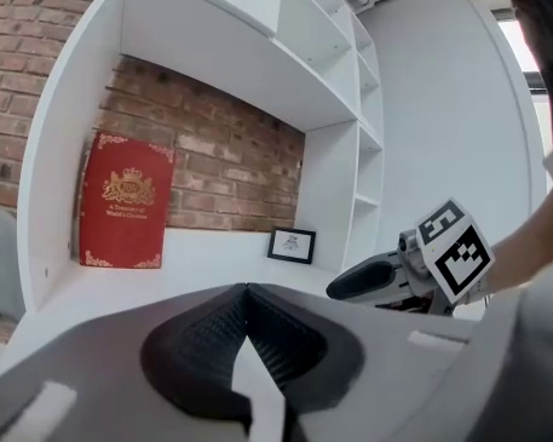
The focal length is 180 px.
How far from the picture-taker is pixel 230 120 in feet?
1.807

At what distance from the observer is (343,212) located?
59.0 centimetres

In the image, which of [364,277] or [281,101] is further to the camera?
[281,101]

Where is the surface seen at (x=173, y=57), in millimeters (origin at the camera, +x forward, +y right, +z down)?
(289, -237, -391)

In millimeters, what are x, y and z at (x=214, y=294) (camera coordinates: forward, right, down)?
(86, -30, 38)

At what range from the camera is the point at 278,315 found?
77 mm

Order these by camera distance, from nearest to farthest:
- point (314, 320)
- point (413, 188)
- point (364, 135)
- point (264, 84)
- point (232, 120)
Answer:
1. point (314, 320)
2. point (264, 84)
3. point (232, 120)
4. point (364, 135)
5. point (413, 188)

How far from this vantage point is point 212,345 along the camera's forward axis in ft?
0.227

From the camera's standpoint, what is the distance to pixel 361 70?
2.113ft

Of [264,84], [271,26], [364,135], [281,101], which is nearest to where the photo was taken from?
[271,26]

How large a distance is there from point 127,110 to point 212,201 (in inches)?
14.66

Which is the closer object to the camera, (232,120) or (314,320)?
(314,320)

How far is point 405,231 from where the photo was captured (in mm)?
219

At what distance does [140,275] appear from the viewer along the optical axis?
1.006 ft

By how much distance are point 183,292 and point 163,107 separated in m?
0.491

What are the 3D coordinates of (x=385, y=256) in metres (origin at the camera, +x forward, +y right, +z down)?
(0.251, 0.157, 0.053)

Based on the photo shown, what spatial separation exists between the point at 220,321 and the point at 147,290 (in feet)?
0.945

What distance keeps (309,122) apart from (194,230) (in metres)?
0.553

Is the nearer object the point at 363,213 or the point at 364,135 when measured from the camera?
the point at 364,135

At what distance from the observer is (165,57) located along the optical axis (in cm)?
28.3

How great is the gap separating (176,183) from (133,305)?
1.184ft

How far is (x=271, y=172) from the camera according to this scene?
28.33 inches

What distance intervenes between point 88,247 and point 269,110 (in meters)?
0.644
